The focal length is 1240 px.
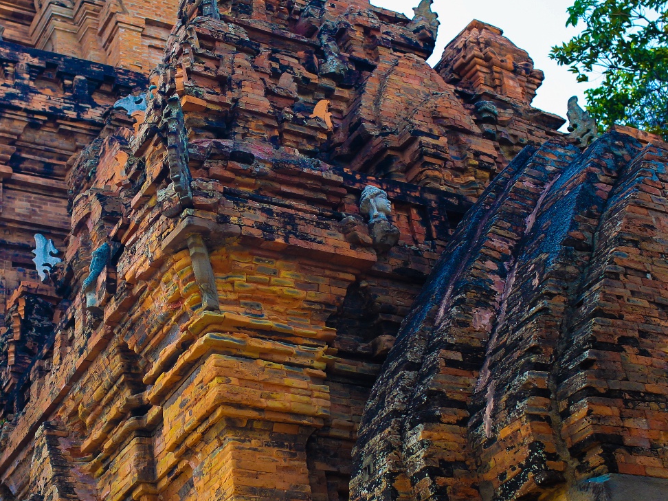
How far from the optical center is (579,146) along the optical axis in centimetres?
1125

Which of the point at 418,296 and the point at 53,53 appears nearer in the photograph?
the point at 418,296

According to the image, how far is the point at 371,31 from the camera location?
44.5 feet

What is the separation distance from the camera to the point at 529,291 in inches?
348

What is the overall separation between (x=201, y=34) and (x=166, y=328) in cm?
305

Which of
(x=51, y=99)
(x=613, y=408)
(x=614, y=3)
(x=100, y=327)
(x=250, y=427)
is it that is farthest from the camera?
(x=51, y=99)

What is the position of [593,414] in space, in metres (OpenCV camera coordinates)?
(1.56, 0.99, 7.70)

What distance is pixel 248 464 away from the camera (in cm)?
928

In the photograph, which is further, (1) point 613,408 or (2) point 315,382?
(2) point 315,382

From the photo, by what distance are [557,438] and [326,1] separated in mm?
7033

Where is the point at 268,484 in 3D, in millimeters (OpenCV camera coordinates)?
(-493, 1755, 9316)

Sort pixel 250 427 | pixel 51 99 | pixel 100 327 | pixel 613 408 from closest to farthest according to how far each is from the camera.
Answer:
pixel 613 408 < pixel 250 427 < pixel 100 327 < pixel 51 99

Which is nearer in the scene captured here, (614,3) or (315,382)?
(315,382)

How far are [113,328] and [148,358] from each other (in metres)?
0.66

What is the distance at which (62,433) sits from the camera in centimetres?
1193

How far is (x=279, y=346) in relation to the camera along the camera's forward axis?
982cm

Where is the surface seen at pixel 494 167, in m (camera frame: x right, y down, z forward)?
(1.65, -0.86, 13.01)

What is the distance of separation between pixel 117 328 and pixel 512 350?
13.0ft

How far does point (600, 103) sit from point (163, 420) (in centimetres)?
772

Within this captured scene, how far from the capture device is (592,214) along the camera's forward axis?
923cm

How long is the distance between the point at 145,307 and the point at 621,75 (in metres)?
7.48

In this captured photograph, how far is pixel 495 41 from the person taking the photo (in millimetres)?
14895

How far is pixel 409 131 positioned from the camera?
1228cm
